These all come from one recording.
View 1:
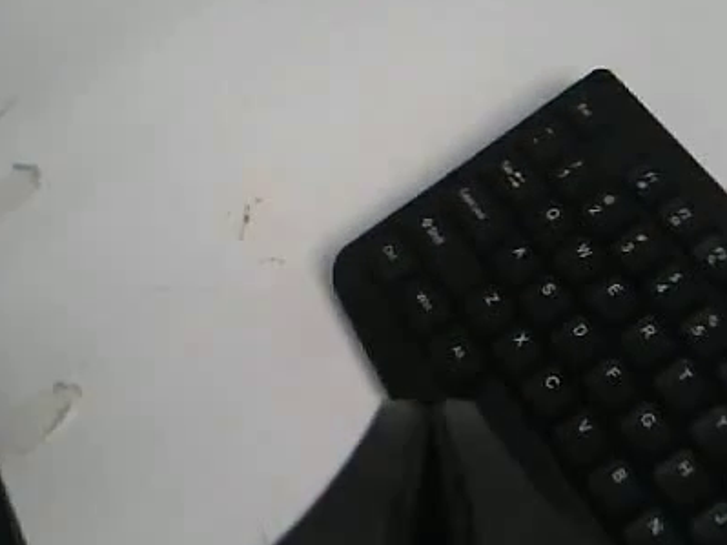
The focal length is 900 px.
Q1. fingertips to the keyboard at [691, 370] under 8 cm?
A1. no

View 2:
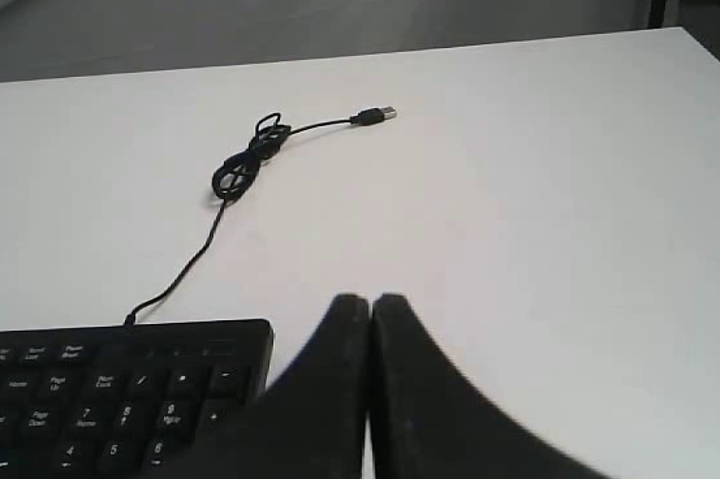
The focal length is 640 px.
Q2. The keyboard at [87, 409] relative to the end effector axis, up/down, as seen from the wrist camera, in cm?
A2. Estimate: 11.5 cm down.

